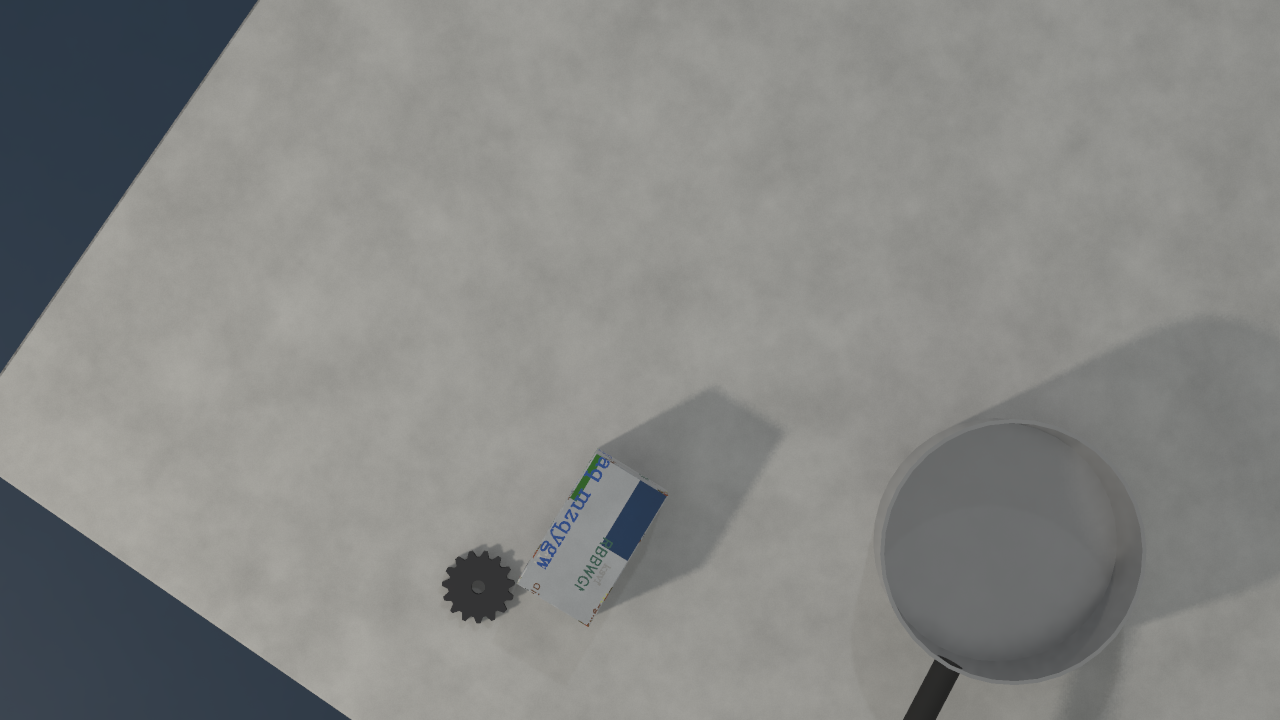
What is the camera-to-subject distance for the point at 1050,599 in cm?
259.0

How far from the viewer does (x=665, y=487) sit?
2593 mm

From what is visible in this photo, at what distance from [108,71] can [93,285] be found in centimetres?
67.6

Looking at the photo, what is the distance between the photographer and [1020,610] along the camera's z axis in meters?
2.590

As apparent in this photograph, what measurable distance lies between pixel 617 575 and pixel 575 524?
1.98 inches

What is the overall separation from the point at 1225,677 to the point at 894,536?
0.930 feet

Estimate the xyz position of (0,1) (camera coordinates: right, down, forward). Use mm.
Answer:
(-624, -350, 3221)

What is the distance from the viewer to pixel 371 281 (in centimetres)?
259.0

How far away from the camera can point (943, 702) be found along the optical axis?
8.140 ft

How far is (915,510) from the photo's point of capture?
258.9cm

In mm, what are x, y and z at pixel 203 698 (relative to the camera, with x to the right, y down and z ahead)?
(-427, 331, 3231)

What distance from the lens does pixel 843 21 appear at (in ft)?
8.489

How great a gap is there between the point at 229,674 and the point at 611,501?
0.835 m

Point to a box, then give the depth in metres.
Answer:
[593, 537], 2.514 metres

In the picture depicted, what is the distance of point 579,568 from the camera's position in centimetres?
251.5
